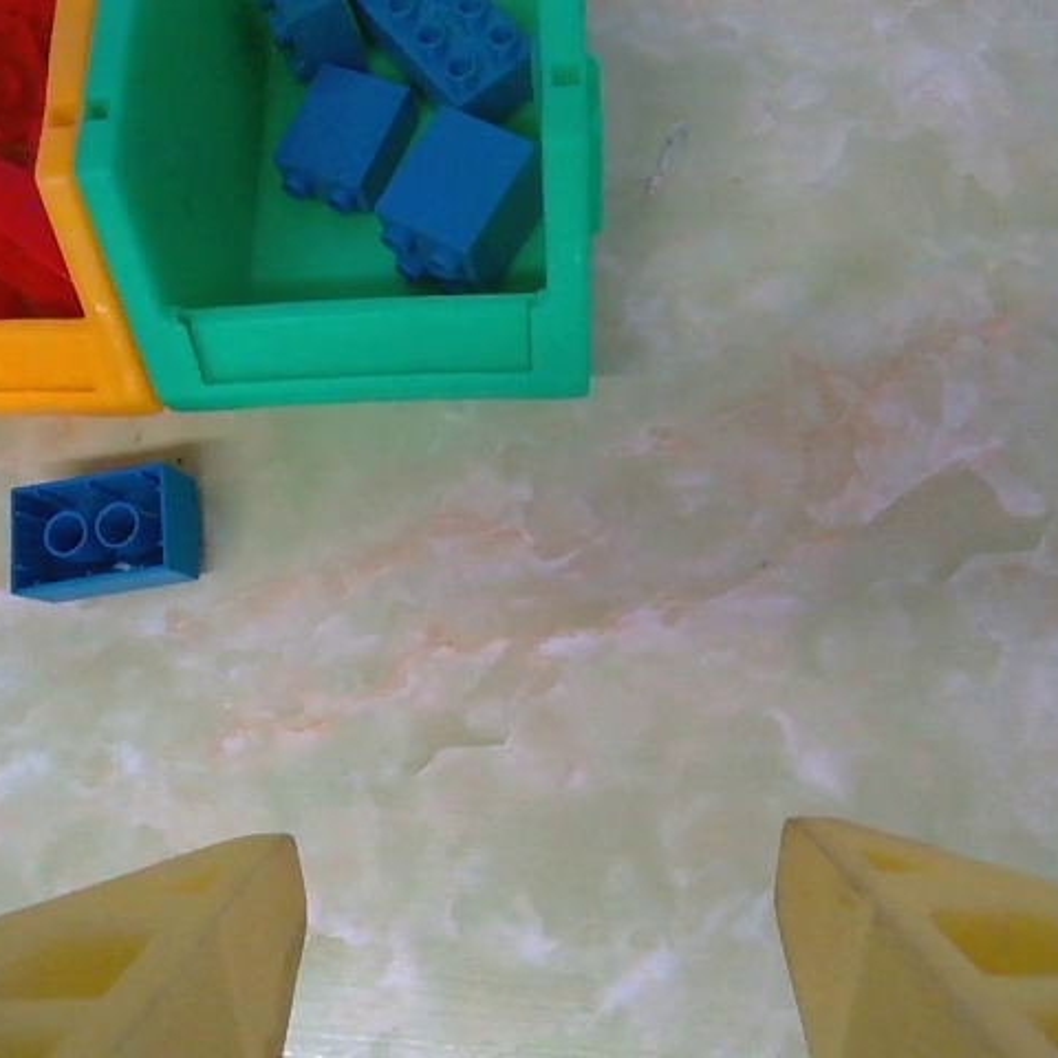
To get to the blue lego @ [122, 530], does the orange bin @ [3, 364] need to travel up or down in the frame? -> Down.
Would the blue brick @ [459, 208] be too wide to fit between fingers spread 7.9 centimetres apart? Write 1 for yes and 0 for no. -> 0
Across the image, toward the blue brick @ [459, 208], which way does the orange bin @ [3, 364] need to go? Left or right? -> Right.
